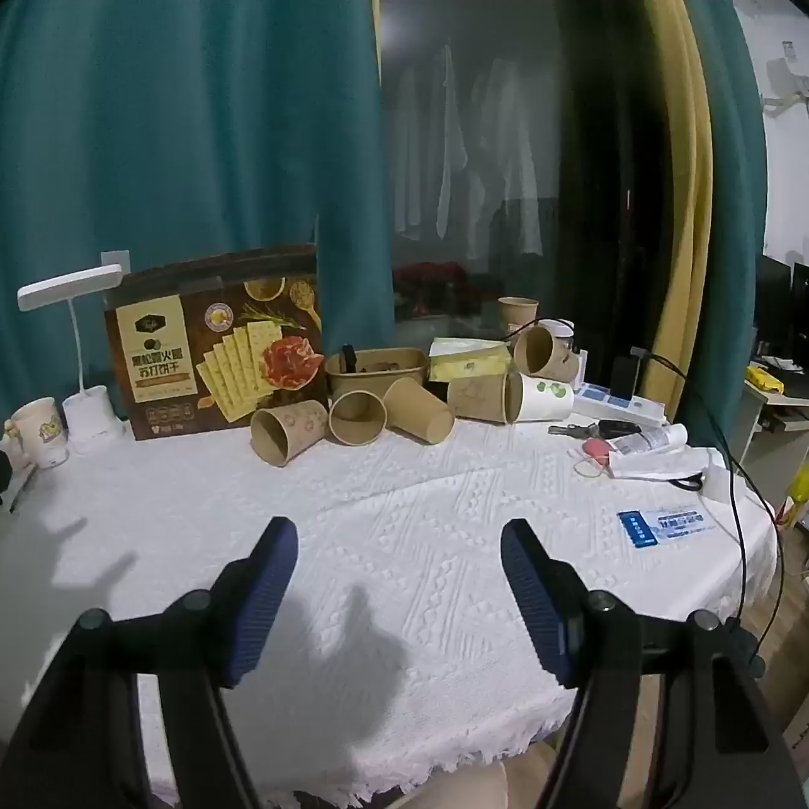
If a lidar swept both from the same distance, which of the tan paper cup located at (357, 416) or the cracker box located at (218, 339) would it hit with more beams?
the cracker box

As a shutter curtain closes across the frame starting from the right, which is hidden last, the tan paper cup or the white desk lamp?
the white desk lamp

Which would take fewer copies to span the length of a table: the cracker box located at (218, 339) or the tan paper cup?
the cracker box

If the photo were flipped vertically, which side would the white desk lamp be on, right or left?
left

